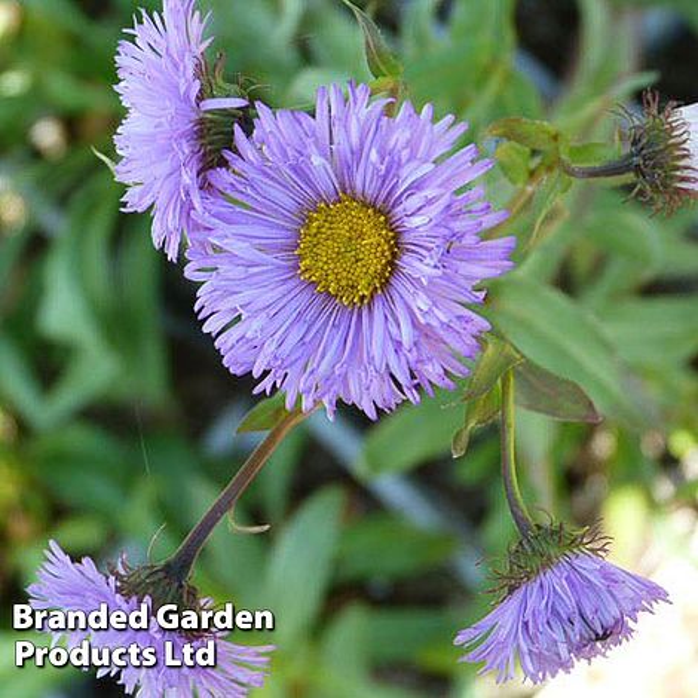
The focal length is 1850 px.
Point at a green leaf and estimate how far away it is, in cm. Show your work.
Position in the image: (566, 345)
Edge pixels: (496, 282), (651, 419)
Size in pixels = sqrt((651 - 496)^2 + (419 - 282)^2) = 207 px
Actual size: about 3.3 cm
Depth = focal length * actual size / size in pixels = 1850 * 3.3 / 207 = 29.5 cm
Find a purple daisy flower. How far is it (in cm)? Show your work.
Position in the image: (348, 254)
Edge pixels: (309, 409), (383, 100)
Size in pixels = sqrt((383 - 309)^2 + (409 - 100)^2) = 318 px
Actual size: about 4.2 cm
Depth = focal length * actual size / size in pixels = 1850 * 4.2 / 318 = 24.4 cm
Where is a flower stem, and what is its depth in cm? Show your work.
Position in the image: (229, 498)
Edge pixels: (171, 573), (296, 410)
Size in pixels = sqrt((296 - 171)^2 + (573 - 410)^2) = 205 px
Actual size: about 2.9 cm
Depth = focal length * actual size / size in pixels = 1850 * 2.9 / 205 = 26.2 cm
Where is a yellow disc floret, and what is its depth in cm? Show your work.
Position in the image: (348, 250)
Edge pixels: (331, 204), (366, 302)
Size in pixels = sqrt((366 - 331)^2 + (302 - 204)^2) = 104 px
Actual size: about 1.4 cm
Depth = focal length * actual size / size in pixels = 1850 * 1.4 / 104 = 24.9 cm
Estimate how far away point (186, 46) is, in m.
0.244
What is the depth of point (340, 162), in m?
0.243
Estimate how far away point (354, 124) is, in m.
0.234
